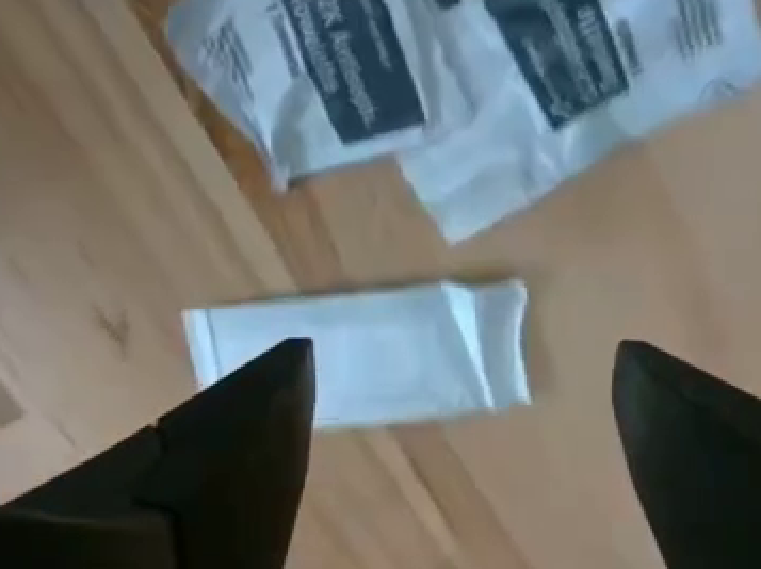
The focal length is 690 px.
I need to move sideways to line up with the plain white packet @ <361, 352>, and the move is 2.3 centimeters to the left.
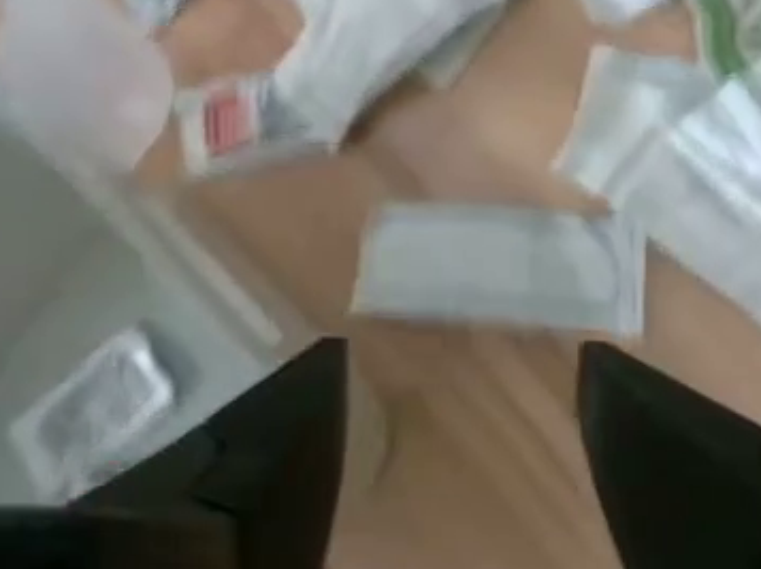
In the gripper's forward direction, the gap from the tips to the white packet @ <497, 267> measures 9.4 centimeters.
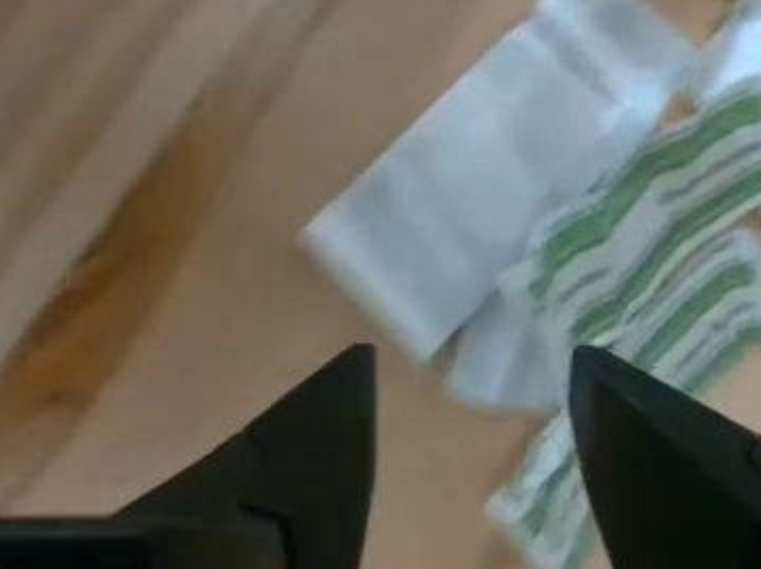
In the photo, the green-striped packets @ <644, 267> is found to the right of the gripper.
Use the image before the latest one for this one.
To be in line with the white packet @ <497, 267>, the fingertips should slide 1.4 centimeters to the right.
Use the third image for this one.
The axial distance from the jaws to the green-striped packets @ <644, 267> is 4.3 centimeters.
